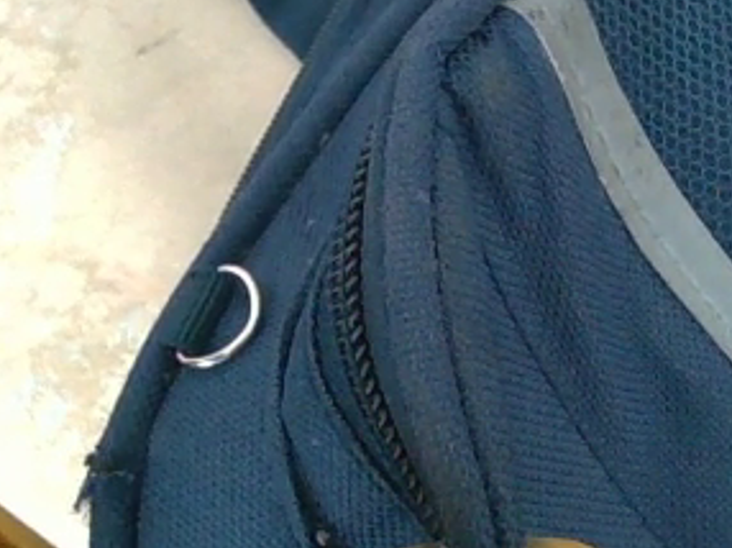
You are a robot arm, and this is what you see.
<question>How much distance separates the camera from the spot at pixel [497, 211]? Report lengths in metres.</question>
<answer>0.114 metres.</answer>
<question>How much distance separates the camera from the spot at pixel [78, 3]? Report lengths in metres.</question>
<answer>0.296 metres.</answer>
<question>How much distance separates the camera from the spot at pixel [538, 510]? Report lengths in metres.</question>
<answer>0.111 metres.</answer>
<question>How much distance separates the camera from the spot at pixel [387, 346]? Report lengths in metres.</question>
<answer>0.094 metres.</answer>
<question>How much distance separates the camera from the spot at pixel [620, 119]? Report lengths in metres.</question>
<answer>0.123 metres.</answer>
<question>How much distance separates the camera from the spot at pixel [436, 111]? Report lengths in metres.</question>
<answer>0.108 metres.</answer>
